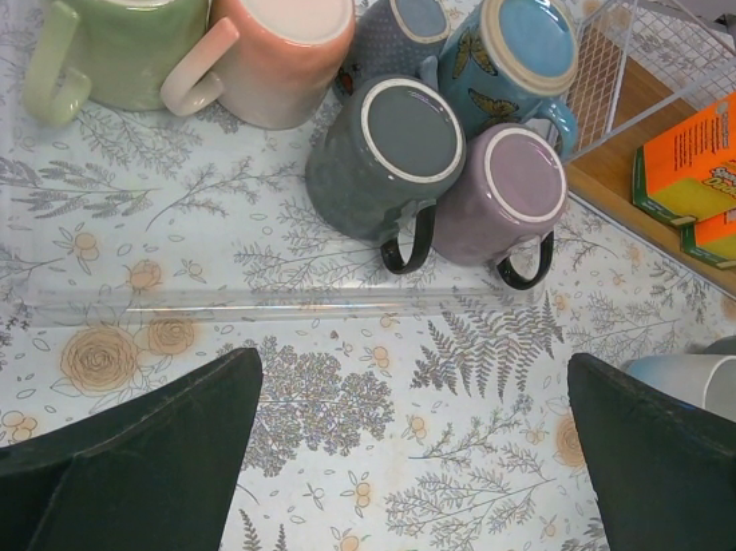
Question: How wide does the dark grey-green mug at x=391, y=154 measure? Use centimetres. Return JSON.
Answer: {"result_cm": 7.8}

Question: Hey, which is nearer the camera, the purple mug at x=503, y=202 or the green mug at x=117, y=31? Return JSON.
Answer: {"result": "green mug"}

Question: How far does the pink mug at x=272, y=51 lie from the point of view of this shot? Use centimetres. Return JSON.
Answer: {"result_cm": 30.1}

